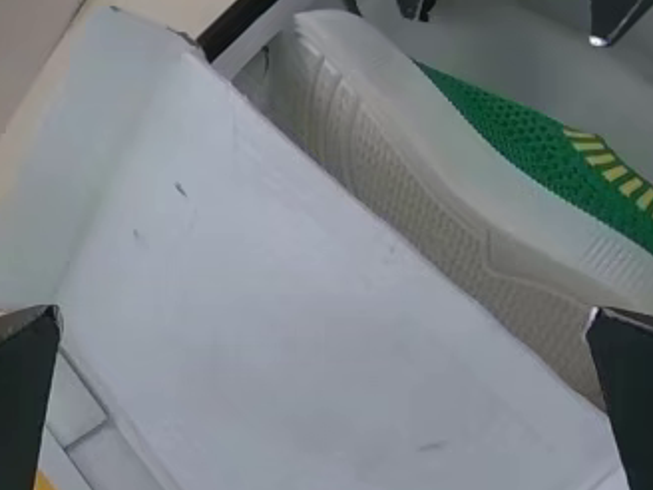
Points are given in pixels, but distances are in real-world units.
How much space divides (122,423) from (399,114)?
11.7cm

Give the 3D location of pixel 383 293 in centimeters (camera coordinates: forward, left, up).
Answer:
(18.0, -1.3, -1.1)

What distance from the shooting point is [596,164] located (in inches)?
9.17

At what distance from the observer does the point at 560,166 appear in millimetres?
233

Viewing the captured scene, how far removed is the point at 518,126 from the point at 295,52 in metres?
0.069

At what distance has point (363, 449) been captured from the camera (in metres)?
0.179

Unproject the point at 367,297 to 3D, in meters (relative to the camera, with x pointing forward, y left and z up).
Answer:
(0.182, -0.009, -0.012)

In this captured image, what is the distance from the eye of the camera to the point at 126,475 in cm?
21.8

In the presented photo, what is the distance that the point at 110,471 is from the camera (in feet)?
0.718

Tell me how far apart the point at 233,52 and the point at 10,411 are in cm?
16.1

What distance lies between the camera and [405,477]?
172 millimetres

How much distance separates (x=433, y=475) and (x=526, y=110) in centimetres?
12.0

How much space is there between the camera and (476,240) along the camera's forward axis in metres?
0.193

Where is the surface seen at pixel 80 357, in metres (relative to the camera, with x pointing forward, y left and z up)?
(0.236, 0.076, -0.035)

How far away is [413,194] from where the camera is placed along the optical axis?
7.93 inches

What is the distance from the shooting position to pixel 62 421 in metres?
0.229
